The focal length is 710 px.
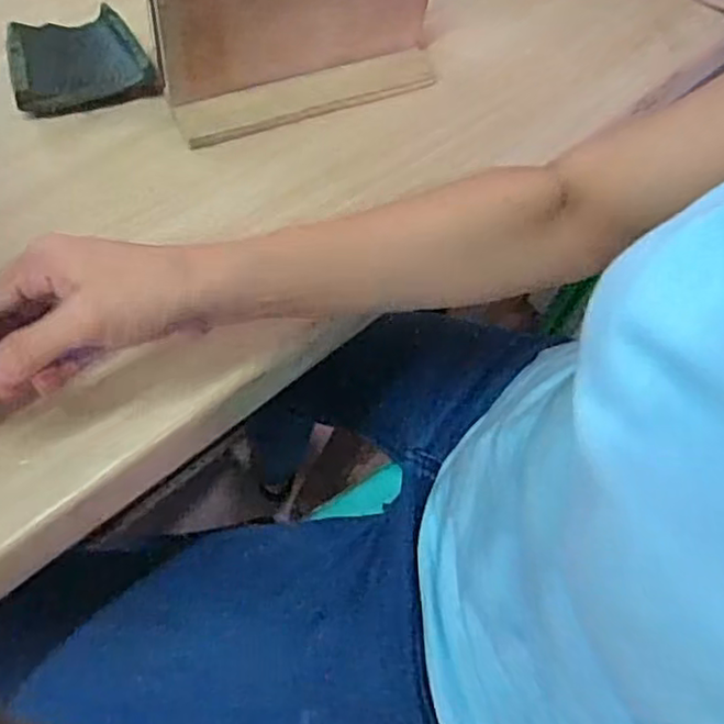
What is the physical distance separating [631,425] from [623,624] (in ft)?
0.206

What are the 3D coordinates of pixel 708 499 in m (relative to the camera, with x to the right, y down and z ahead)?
(0.102, 0.039, 0.227)

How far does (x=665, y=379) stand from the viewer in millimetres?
253

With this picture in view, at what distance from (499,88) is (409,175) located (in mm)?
123

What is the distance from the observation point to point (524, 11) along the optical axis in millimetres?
587

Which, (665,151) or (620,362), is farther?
(665,151)

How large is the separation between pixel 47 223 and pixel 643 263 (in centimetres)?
34.2

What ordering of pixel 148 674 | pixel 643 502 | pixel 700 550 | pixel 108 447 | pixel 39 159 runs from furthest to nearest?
pixel 148 674, pixel 39 159, pixel 108 447, pixel 643 502, pixel 700 550

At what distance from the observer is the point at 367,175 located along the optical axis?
477mm

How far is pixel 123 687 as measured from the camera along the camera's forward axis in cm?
50.2

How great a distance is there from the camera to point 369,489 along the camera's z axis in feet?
2.187

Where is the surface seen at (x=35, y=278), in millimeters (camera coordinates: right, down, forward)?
(-147, -38, 310)

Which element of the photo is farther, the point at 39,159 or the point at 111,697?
the point at 111,697

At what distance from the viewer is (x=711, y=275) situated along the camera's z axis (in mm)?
255

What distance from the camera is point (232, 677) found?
1.590ft

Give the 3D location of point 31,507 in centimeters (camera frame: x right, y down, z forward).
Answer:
(-16.4, 7.0, 35.5)

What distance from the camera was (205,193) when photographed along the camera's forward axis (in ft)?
1.492

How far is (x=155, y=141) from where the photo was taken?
1.529 feet

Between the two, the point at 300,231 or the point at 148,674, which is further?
the point at 148,674

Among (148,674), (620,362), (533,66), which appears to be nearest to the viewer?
(620,362)

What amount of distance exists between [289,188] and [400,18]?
16.0cm

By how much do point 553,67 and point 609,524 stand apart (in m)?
0.426

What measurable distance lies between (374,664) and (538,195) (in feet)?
1.017
